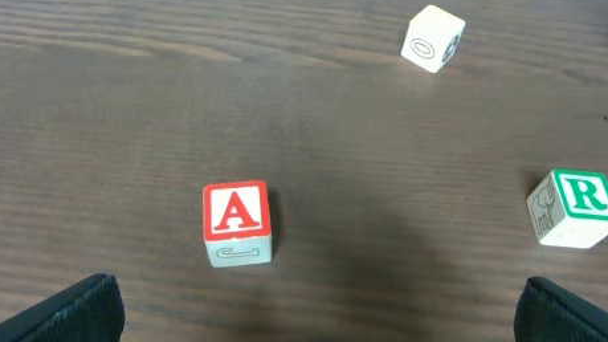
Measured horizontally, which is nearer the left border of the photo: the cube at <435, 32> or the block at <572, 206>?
The cube
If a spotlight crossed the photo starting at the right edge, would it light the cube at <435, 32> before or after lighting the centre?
Before
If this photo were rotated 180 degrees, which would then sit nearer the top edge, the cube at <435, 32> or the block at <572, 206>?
The block
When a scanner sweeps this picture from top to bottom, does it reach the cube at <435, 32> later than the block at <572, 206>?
No
